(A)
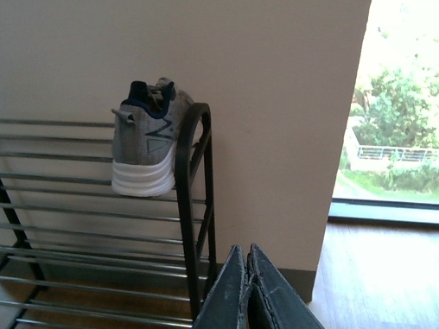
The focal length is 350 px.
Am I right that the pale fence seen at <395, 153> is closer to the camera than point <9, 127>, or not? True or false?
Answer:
False
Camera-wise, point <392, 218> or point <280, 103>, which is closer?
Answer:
point <280, 103>
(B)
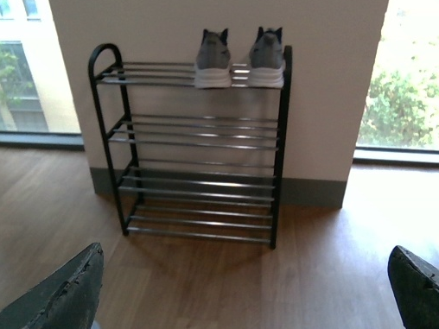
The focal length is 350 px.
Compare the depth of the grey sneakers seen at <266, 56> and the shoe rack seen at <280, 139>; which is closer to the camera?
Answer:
grey sneakers
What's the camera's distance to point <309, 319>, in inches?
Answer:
32.6
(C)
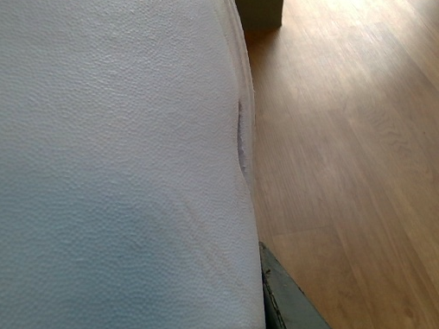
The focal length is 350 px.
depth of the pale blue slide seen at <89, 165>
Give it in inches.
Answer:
2.4
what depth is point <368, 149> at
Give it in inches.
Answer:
25.4
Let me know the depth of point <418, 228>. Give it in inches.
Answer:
21.3
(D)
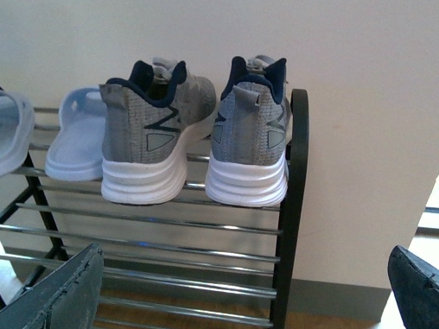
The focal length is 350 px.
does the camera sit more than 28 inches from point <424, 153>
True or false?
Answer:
False
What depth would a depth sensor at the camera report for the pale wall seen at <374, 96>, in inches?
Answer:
20.2
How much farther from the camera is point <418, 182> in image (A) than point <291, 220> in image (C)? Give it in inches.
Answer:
25.0
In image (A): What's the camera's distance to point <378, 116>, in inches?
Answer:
42.9
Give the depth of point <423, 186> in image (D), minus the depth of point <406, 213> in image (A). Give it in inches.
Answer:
-23.6
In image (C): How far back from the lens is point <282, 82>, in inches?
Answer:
30.2
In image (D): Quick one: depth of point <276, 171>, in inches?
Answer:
12.6
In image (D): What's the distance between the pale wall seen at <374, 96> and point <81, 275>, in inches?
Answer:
20.5
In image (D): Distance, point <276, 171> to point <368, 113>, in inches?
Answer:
11.2
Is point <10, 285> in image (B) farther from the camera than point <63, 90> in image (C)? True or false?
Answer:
True
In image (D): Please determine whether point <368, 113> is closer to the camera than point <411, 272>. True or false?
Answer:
False
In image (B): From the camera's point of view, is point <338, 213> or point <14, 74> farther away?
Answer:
point <14, 74>
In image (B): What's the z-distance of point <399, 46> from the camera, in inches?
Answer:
49.0
